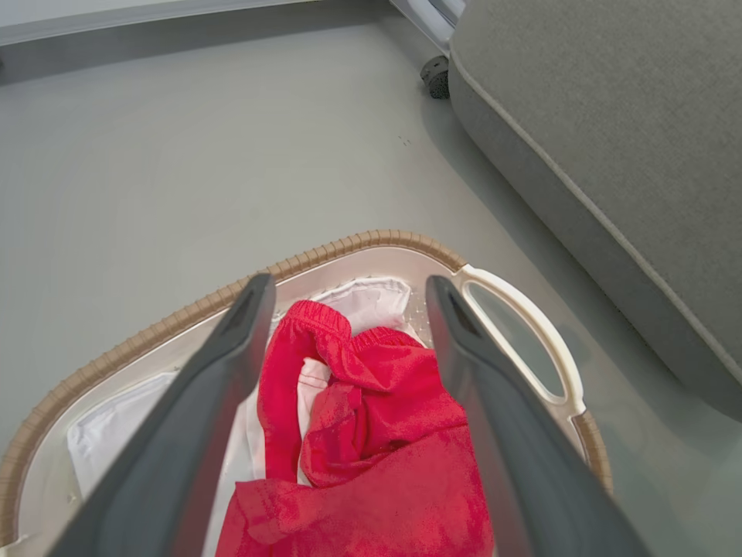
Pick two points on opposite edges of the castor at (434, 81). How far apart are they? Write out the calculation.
Physical size ≈ 6.1 cm
Opposite edges: (434, 57), (435, 98)
Size in pixels = √((435 − 434)² + (98 − 57)²) = 41 px
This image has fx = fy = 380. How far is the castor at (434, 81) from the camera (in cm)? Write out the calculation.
Depth = focal length × physical size ÷ size in pixels = 380 × 6.1 ÷ 41 = 56.5 cm
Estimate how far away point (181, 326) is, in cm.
21.4
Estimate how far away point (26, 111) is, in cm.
43.3
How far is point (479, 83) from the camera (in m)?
0.43
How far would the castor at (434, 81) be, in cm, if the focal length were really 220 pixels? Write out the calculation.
Depth = focal length × physical size ÷ size in pixels = 220 × 6.1 ÷ 41 = 32.7 cm
